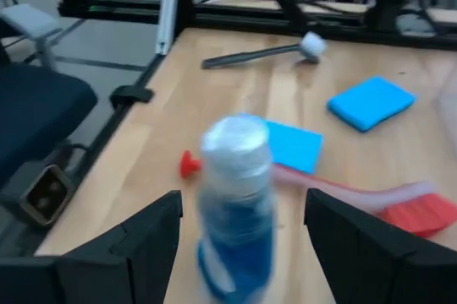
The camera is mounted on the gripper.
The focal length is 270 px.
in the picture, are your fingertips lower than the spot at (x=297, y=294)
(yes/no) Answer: No.
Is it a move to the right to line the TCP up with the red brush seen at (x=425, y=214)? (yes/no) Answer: yes
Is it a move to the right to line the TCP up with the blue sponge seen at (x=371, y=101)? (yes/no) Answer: yes
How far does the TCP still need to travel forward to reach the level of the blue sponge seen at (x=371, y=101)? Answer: 26 centimetres more.
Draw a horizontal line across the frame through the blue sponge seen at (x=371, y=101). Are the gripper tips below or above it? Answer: The gripper tips appear below the blue sponge seen at (x=371, y=101) in the frame.
